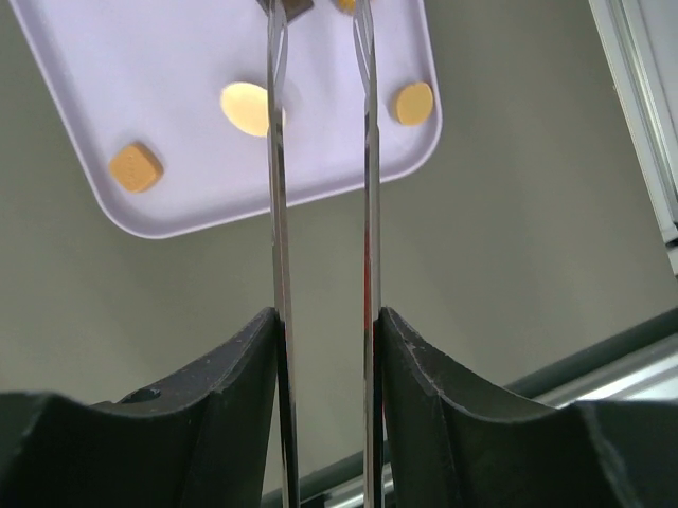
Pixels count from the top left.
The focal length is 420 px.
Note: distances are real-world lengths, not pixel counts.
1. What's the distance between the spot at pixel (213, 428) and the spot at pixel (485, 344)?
Estimated: 28.6 cm.
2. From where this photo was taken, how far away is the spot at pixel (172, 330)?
Its depth is about 30.4 cm.
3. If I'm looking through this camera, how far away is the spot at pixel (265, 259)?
Close to 28.8 cm.
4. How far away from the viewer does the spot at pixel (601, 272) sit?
29.9 cm.
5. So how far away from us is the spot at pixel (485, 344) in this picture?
Estimated at 31.4 cm.
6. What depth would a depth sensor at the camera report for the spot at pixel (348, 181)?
I'd estimate 27.0 cm.
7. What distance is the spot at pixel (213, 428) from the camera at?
Maybe 6.4 cm.
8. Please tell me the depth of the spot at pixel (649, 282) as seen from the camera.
30.3 cm or so.
